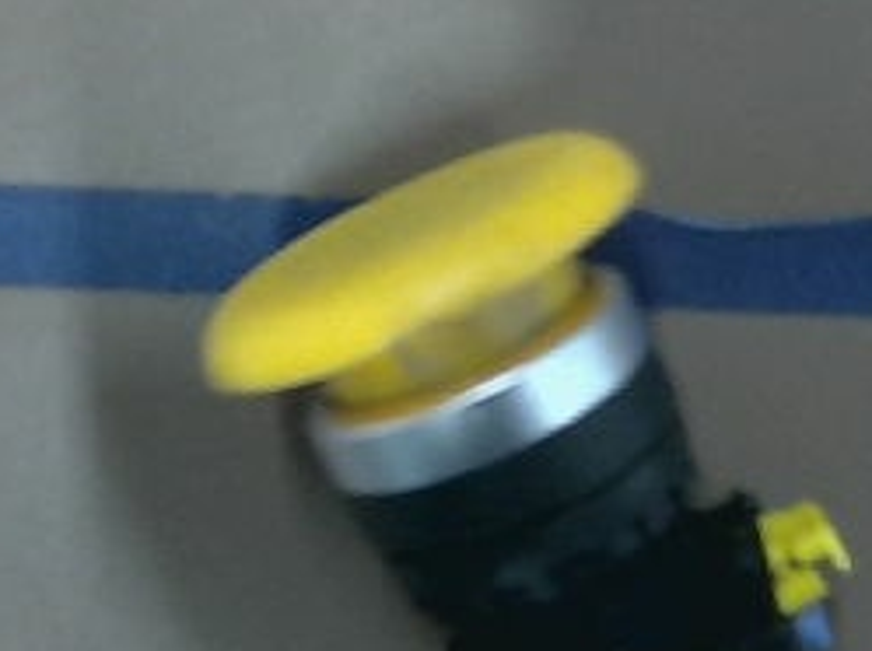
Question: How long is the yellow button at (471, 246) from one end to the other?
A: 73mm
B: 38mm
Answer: B

